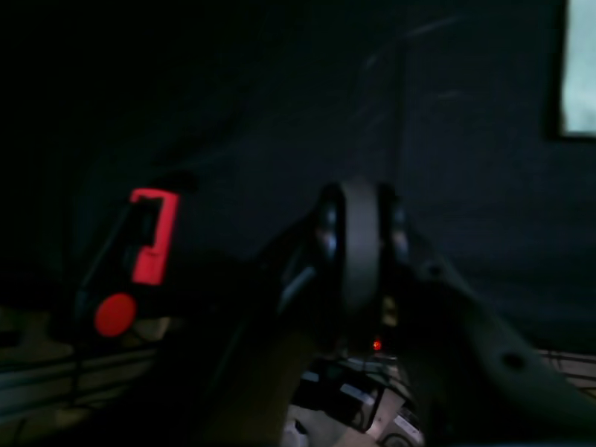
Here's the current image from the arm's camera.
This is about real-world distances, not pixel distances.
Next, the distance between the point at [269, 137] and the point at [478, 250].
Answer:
0.133 metres.
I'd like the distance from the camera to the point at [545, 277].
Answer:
0.160 metres.
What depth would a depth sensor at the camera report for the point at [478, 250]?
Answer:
0.175 metres.
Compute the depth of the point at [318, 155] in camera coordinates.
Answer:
0.222 metres.
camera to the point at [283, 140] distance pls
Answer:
0.235 metres.
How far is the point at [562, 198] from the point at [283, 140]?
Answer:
0.147 metres.
